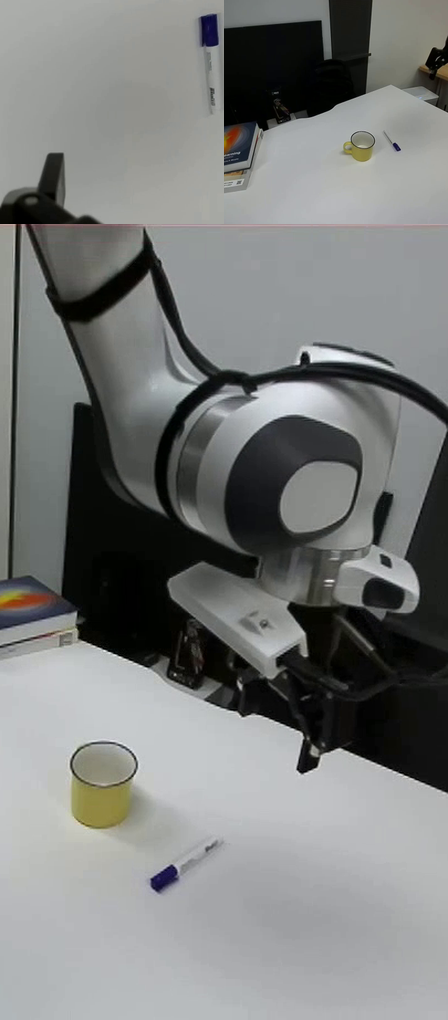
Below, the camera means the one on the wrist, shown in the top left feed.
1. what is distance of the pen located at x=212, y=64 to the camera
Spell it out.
Forty-six centimetres
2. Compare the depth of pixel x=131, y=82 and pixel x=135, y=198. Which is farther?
Pixel x=135, y=198
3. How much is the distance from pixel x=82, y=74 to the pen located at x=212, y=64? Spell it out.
Seventeen centimetres
